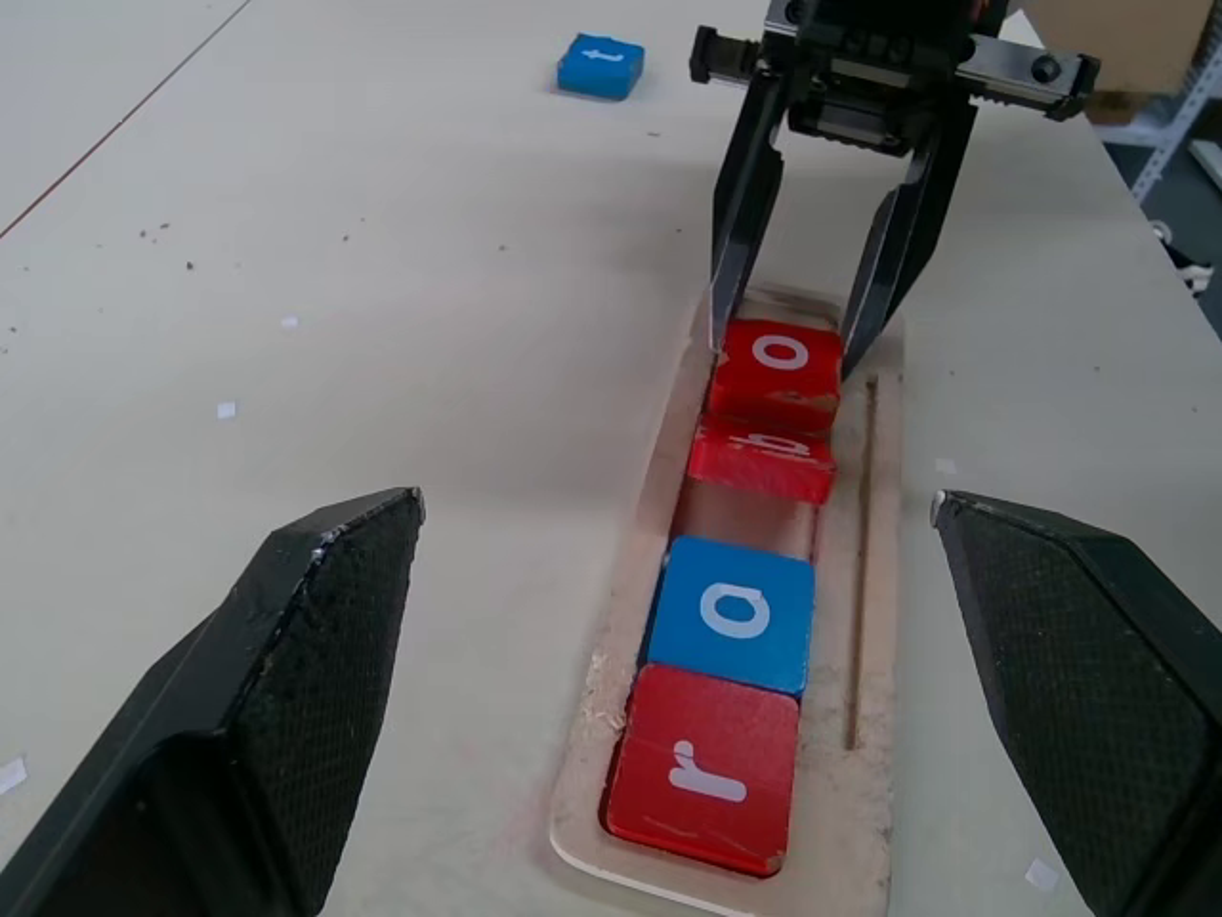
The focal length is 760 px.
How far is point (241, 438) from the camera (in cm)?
18.3
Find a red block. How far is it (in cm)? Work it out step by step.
Location: (701, 782)
Endpoints: (689, 854), (732, 682)
Apparent size = √((732 - 689)² + (854 - 682)²) = 177 px
True size ≈ 3.0 cm
Depth = focal length · true size / apparent size = 760 · 3.0 / 177 = 12.9 cm
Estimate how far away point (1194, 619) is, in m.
0.066
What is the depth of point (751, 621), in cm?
14.8
